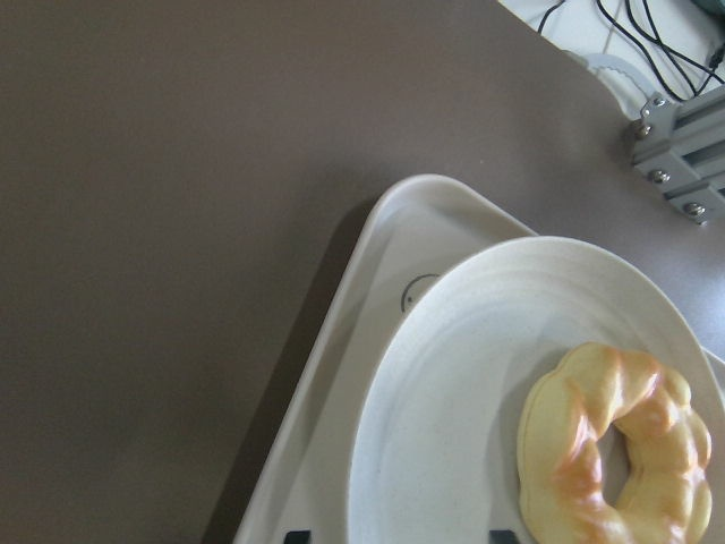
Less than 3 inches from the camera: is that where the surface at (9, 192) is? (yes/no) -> No.
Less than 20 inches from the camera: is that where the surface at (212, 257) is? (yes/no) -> Yes.
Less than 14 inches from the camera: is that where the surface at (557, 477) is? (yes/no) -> Yes.
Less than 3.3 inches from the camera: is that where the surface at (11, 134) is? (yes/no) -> No.
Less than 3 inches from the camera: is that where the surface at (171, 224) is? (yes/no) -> No.
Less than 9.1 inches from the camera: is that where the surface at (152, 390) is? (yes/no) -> Yes.
